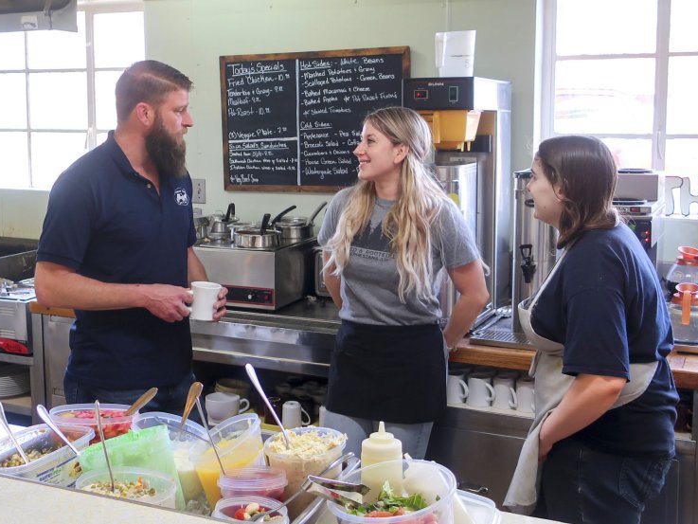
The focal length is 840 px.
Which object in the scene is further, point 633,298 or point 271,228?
point 271,228

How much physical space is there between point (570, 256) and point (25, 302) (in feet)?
8.51

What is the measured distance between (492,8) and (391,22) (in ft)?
1.43

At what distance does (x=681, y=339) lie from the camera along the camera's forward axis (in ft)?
8.95

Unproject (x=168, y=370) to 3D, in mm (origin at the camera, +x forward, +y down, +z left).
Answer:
(2339, 303, 504)

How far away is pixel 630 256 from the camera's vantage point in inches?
74.4

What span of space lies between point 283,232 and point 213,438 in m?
2.10

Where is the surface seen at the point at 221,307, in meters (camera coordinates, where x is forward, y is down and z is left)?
(2.26, 0.12, 0.34)

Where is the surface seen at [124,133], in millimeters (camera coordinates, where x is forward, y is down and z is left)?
(2340, -359, 625)

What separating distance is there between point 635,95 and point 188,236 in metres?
1.99

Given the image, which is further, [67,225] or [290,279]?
[290,279]

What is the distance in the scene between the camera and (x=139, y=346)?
230 cm

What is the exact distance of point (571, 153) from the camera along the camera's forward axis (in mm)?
1932

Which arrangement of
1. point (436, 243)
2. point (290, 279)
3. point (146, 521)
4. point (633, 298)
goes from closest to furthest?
point (146, 521), point (633, 298), point (436, 243), point (290, 279)

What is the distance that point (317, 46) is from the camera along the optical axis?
3751mm

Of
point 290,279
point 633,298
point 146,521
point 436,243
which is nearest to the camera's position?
point 146,521

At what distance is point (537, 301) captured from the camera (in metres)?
2.03

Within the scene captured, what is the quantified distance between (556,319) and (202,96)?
2553 millimetres

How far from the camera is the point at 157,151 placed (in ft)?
7.67

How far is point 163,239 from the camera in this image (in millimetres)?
2321

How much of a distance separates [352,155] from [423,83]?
0.84 metres

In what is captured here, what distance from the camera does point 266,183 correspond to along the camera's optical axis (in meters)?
3.95
